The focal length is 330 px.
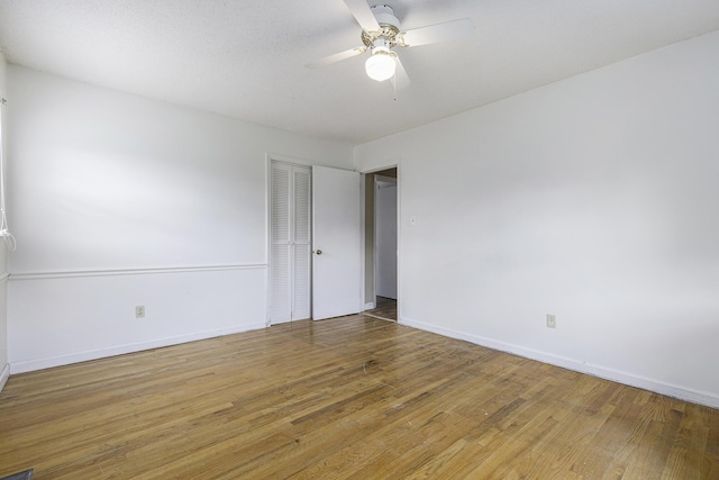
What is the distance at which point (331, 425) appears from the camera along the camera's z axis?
1951 millimetres

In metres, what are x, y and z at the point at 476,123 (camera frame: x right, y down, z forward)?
(1.23, -1.23, 3.46)

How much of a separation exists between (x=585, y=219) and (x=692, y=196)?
0.63 meters

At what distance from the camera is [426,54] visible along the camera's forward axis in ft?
8.02

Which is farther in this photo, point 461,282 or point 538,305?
point 461,282

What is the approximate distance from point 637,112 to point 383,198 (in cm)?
418

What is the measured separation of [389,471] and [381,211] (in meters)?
5.12

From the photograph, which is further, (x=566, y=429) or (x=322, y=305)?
(x=322, y=305)

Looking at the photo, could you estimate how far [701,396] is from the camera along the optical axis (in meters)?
2.20

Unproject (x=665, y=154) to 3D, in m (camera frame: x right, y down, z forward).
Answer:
(2.17, -0.61, 2.34)

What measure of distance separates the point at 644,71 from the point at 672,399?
2.35 meters

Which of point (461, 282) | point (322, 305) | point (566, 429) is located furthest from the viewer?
point (322, 305)

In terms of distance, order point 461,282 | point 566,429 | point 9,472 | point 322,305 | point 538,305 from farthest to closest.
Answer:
point 322,305
point 461,282
point 538,305
point 566,429
point 9,472

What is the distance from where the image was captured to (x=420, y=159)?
401 cm

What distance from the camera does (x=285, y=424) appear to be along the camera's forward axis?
1964 millimetres

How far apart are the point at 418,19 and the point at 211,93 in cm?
207

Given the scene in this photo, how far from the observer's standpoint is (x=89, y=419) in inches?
79.0

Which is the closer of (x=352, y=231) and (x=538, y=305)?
(x=538, y=305)

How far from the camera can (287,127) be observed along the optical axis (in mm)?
4109

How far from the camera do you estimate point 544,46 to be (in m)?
2.36

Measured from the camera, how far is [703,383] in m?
2.20

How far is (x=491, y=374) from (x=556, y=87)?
2.52m

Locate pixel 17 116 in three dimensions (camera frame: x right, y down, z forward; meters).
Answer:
(-2.76, -1.00, 2.66)
